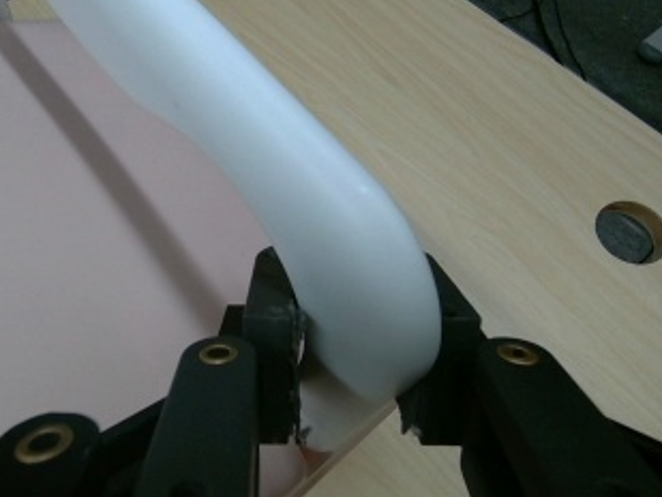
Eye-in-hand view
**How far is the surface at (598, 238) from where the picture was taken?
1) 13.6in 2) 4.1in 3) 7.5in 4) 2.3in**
1)

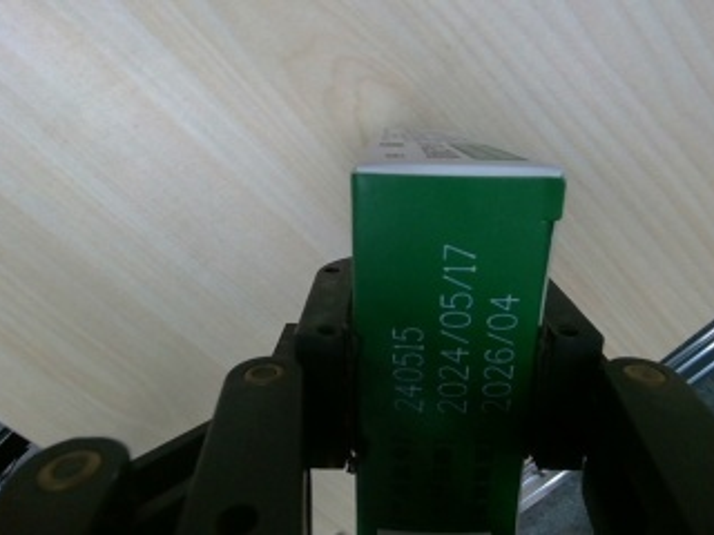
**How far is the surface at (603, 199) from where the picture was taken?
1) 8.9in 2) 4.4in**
1)

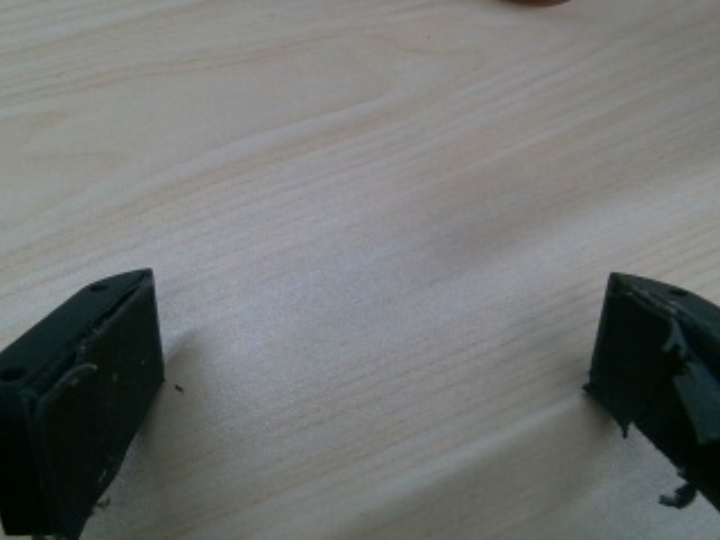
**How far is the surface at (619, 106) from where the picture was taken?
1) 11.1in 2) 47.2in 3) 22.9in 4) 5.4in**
4)

